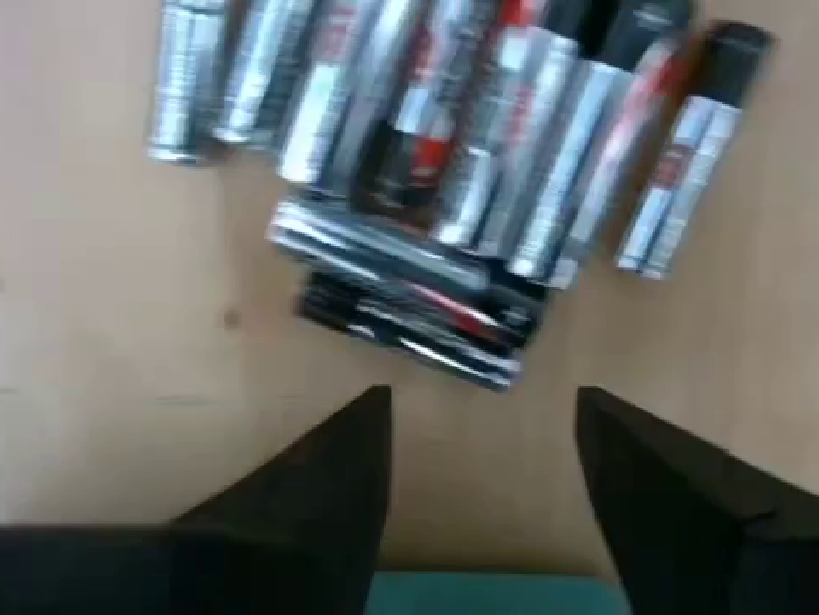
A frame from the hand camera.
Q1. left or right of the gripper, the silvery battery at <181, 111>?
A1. Left.

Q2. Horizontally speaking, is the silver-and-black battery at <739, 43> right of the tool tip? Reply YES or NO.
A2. YES.

